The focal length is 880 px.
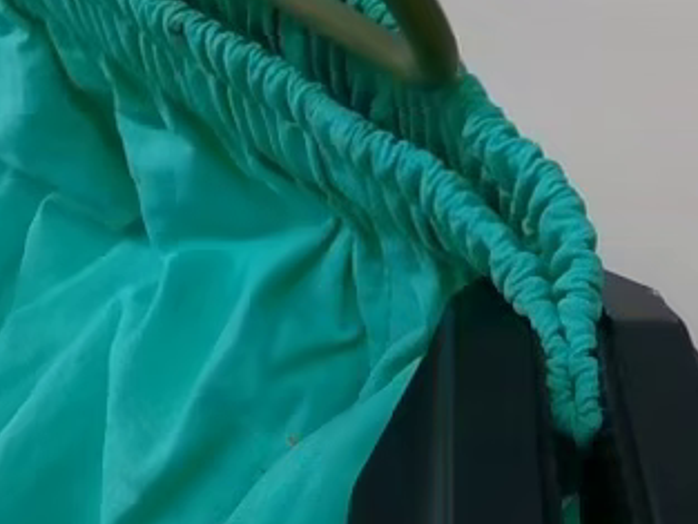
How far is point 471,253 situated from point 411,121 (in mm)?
17

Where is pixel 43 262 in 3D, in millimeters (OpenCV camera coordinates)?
(-52, 0, 160)

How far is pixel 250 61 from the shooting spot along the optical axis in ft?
0.342

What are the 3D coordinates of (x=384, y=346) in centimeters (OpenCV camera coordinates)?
(0.5, 1.1, 11.4)

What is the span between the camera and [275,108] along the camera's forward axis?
0.104m

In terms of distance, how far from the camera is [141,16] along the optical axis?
0.373 feet

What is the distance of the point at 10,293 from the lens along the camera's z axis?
161 mm

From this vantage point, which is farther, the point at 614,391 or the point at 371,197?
the point at 371,197

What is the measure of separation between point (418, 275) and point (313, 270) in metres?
0.025

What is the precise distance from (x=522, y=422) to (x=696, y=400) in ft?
0.047

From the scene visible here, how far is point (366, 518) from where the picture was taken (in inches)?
2.49

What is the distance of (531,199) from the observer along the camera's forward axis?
83 millimetres

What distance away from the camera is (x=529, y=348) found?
2.80 inches

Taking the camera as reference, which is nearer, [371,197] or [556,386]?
[556,386]

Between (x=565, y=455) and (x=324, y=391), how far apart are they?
0.177 feet

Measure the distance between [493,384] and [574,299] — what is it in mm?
12

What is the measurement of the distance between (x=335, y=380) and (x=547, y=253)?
0.047m

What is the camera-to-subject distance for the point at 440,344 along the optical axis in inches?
2.87

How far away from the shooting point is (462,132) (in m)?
0.089

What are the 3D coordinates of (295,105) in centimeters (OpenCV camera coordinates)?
(-0.6, -1.8, 10.1)
